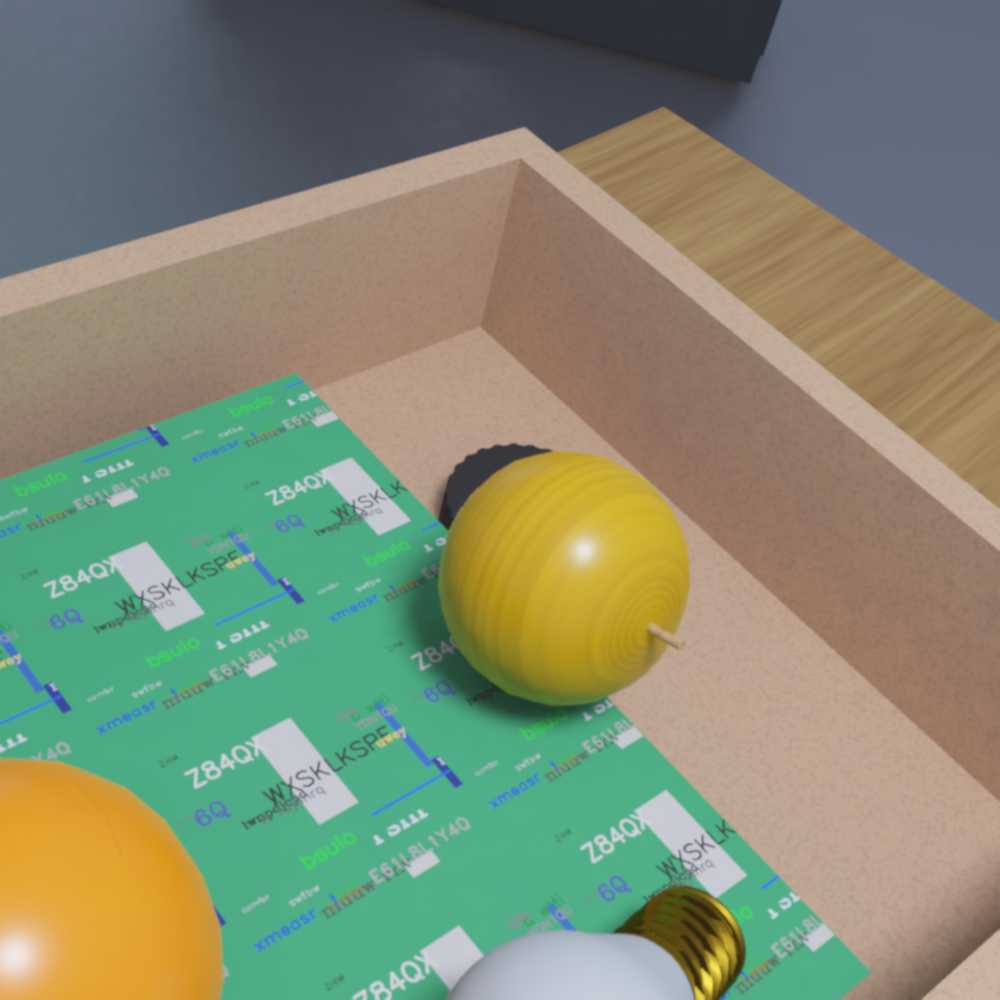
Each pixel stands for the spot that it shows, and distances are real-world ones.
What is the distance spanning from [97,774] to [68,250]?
1241 millimetres

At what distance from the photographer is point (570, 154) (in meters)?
0.65

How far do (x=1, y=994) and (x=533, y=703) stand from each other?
0.591 ft

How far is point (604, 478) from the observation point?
0.37 m

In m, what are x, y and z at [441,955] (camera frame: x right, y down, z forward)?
(-0.013, 0.102, 0.340)

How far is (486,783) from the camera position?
37.5 centimetres

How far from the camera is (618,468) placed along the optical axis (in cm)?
37.4

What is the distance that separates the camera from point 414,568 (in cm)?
42.0

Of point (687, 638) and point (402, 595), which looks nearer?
point (402, 595)

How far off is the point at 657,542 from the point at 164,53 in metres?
1.59

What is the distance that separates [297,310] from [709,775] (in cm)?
19.0

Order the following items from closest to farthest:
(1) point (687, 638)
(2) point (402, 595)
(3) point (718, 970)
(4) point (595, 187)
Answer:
1. (3) point (718, 970)
2. (2) point (402, 595)
3. (1) point (687, 638)
4. (4) point (595, 187)

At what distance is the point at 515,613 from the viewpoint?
13.99 inches

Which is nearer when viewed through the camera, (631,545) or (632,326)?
(631,545)

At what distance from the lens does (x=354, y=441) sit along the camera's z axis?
45.1 centimetres

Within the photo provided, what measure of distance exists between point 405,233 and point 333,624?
0.15 meters

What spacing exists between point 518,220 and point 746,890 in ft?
0.81

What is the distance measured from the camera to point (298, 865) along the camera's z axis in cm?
34.9

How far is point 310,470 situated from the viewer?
439mm

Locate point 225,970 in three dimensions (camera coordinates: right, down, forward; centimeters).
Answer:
(-5.9, 10.1, 32.8)

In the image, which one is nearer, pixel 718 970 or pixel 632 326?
pixel 718 970

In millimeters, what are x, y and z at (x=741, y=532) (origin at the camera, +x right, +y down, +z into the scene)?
(77, 10, 487)

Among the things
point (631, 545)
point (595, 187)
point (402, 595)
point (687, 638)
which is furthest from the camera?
point (595, 187)
